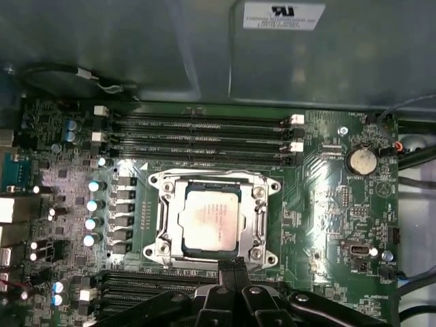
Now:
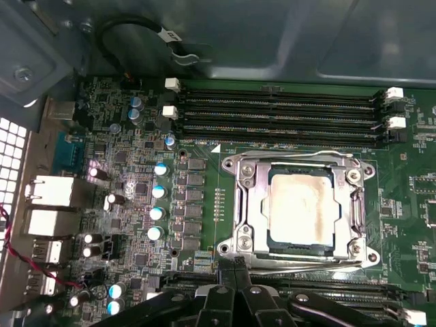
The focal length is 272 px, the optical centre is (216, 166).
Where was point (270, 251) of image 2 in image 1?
[184, 255]
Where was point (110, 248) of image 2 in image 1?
[52, 253]
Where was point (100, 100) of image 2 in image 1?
[43, 121]
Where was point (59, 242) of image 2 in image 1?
[9, 249]
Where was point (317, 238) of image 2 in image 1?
[224, 245]
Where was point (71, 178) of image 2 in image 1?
[13, 199]
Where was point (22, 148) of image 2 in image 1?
out of view
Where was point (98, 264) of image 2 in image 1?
[46, 264]
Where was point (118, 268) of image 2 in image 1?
[62, 267]
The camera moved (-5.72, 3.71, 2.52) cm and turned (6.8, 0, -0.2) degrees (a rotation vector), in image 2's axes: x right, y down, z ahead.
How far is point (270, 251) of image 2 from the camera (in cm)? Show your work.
Match in image 1: (184, 255)
Lens distortion: small
Without the rotation = (184, 255) rotated by (-6.8, 0, 0.2) degrees = (182, 292)
Shift in x = 182 − 270 = -88 px
Pixels from centre = 182 − 216 = -34 px
Depth = (focal length × move right − pixels from centre × move ahead) ÷ shift = (272 × (-5.72) − (-34) × 2.52) ÷ (-88) = (-1555.84 − (-85.68)) ÷ (-88) = -1470.16 ÷ (-88) = 16.7 cm
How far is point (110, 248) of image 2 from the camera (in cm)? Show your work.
Match in image 1: (52, 253)
Lens distortion: small
Without the rotation = (52, 253) rotated by (-6.8, 0, 0.2) degrees = (44, 290)
Shift in x = 44 − 110 = -66 px
Pixels from centre = 44 − 216 = -172 px
Depth = (focal length × move right − pixels from centre × move ahead) ÷ shift = (272 × (-5.72) − (-172) × 2.52) ÷ (-66) = (-1555.84 − (-433.44)) ÷ (-66) = -1122.4 ÷ (-66) = 17.0 cm
